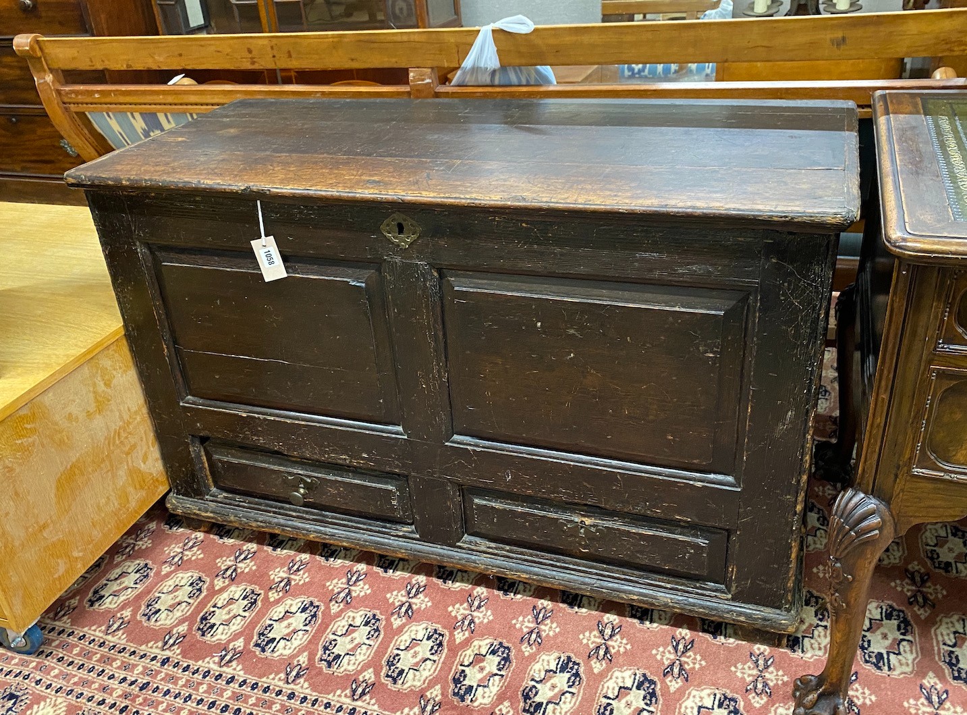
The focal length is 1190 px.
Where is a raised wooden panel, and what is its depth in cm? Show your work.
Position in the image: (596, 366)
Edges: (449, 346), (739, 386)
Size in the image = √((739 - 449)² + (386 - 346)²) = 293 px
Real size ≈ 45.0 cm
Distance = focal length · real size / size in the image = 1190 · 45.0 / 293 = 182.8 cm
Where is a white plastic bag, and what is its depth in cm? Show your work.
Position in the image: (490, 62)
Edges: (460, 66), (548, 67)
Size in the image = √((548 - 460)² + (67 - 66)²) = 88 px
Real size ≈ 17.0 cm
Distance = focal length · real size / size in the image = 1190 · 17.0 / 88 = 229.9 cm
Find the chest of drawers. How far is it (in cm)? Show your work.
Position in the image: (497, 332)
Edges: (114, 279), (816, 373)
Size in the image = √((816 - 114)² + (373 - 279)²) = 708 px
Real size ≈ 113.7 cm
Distance = focal length · real size / size in the image = 1190 · 113.7 / 708 = 191.1 cm
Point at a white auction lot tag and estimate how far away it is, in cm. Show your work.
Position in the image: (267, 252)
Edges: (256, 201), (274, 279)
Size in the image = √((274 - 256)² + (279 - 201)²) = 80 px
Real size ≈ 13.0 cm
Distance = focal length · real size / size in the image = 1190 · 13.0 / 80 = 193.4 cm
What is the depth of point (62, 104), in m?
2.619
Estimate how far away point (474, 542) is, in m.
2.104
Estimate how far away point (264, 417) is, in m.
2.103
